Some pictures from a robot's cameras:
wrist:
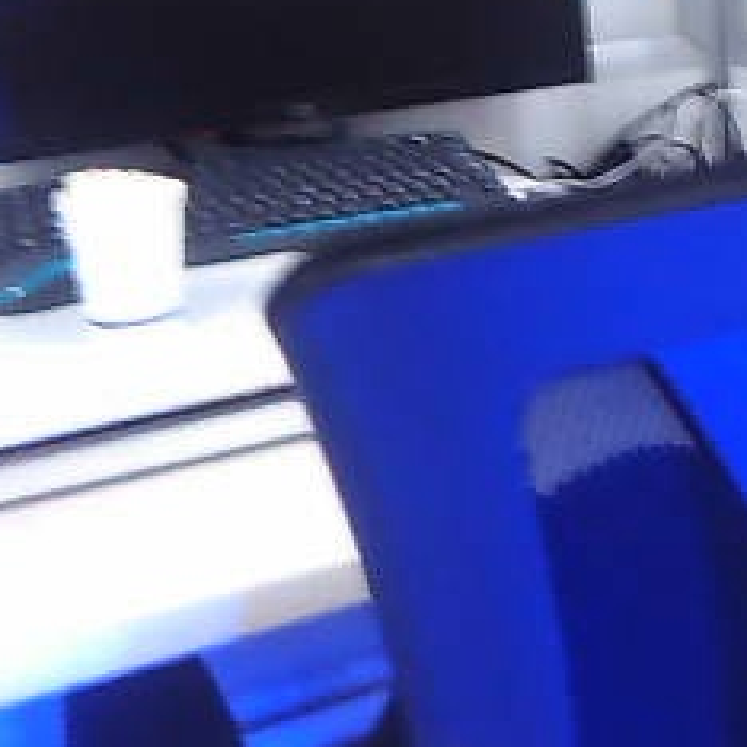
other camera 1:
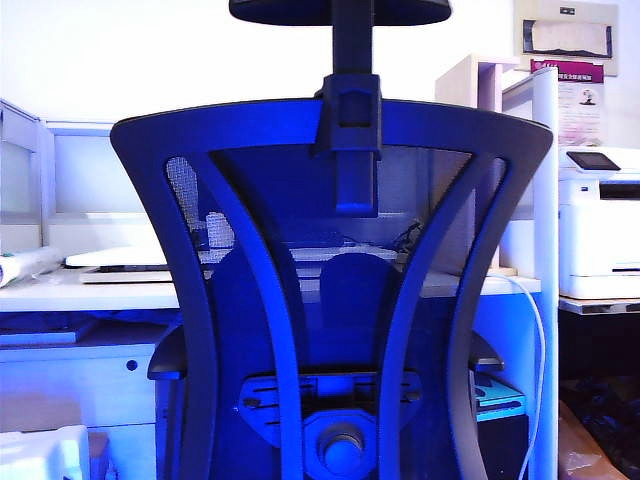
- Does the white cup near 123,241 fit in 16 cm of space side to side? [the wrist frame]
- yes
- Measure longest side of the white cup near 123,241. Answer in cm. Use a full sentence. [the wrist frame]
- End to end, the white cup near 123,241 spans about 10.2 cm.
